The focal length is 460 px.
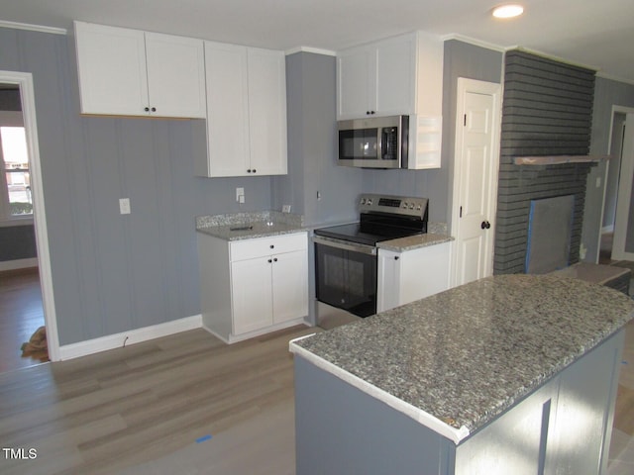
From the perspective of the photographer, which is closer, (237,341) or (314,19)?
(314,19)

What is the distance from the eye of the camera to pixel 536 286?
82.1 inches

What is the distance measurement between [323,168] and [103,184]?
1.74 metres

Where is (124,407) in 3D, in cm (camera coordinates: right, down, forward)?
(-118, 104, 278)

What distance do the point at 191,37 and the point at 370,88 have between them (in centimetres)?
139

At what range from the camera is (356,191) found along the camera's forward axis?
13.7 ft

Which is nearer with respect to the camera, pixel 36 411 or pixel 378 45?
pixel 36 411

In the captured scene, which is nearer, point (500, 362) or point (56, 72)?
point (500, 362)

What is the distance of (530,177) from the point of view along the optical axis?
13.3 feet

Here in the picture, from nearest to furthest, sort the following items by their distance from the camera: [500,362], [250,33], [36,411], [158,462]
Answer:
[500,362] → [158,462] → [36,411] → [250,33]

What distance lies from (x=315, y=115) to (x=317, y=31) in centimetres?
76

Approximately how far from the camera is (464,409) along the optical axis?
1.08 m

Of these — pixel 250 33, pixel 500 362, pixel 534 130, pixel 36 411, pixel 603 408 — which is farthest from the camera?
pixel 534 130

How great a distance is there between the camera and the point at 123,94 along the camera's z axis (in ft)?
10.2

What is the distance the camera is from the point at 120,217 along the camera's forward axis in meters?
3.49

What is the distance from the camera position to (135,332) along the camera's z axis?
3.66m

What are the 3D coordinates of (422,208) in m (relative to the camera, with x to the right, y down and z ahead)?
(0.85, -0.24, 3.69)

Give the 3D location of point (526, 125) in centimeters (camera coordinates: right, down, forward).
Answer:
(180, -97, 391)

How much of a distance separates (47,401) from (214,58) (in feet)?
8.61

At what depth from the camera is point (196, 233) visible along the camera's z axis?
12.7 feet

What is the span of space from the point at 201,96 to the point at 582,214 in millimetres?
4132

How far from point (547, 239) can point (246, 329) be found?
2934 millimetres

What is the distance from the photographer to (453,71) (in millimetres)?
3387
